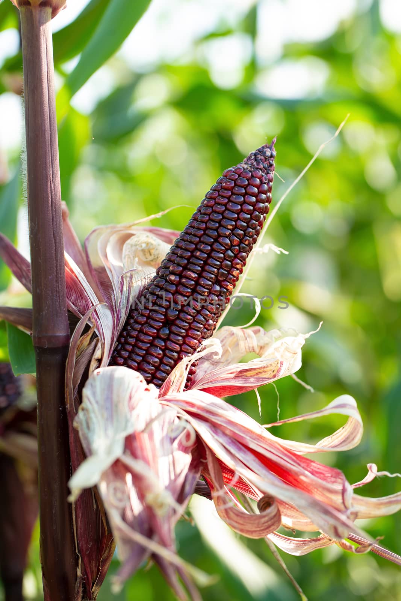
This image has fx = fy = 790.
Compared to 3 centimeters, is the corn cob seen at (199, 272) wider? (Y/N)
=> Y
Guess how far the corn cob seen at (199, 272) is from the lens. (in centimeters) Tell me briefly.
=> It's roughly 44 centimeters from the lens.
